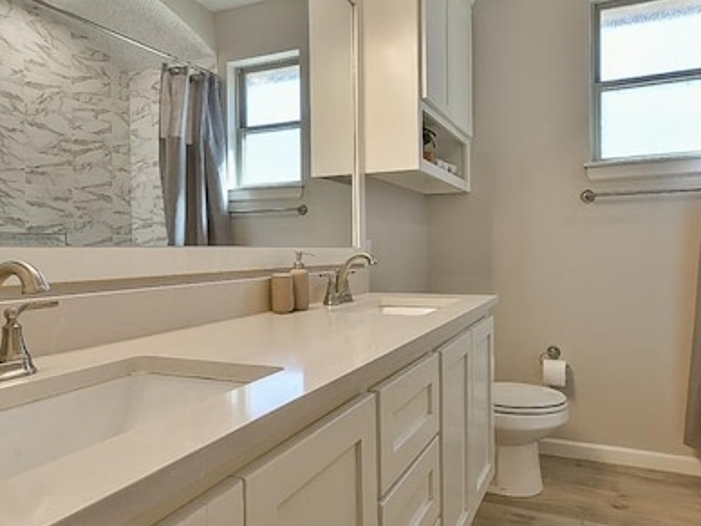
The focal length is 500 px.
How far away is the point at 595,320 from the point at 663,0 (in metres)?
1.58

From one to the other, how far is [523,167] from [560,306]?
726 millimetres

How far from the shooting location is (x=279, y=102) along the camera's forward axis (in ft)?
5.24

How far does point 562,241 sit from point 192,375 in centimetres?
203

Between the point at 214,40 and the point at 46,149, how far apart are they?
1.85 feet

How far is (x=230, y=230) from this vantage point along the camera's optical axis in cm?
140

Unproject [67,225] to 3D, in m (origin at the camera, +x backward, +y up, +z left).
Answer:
(-0.98, 0.07, 0.52)

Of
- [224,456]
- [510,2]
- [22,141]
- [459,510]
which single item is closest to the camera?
[224,456]

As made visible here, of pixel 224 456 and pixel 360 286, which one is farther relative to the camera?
pixel 360 286

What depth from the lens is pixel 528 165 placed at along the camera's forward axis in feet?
8.06

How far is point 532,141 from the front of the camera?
245 centimetres

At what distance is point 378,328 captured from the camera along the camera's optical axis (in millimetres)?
1184

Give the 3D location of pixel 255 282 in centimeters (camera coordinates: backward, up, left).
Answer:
(-147, -5, 26)

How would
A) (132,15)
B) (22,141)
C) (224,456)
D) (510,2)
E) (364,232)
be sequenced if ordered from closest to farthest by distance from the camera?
(224,456) < (22,141) < (132,15) < (364,232) < (510,2)

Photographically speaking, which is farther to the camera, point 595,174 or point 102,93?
point 595,174

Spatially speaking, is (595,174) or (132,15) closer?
(132,15)

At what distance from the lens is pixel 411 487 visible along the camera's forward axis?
3.52 feet

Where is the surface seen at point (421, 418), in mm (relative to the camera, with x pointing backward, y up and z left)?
(-1142, -349, -167)

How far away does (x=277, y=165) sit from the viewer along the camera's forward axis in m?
1.59

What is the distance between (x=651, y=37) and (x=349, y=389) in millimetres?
2458

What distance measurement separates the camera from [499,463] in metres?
2.14

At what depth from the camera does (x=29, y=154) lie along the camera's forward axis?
93 cm

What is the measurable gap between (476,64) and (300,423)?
2381 millimetres
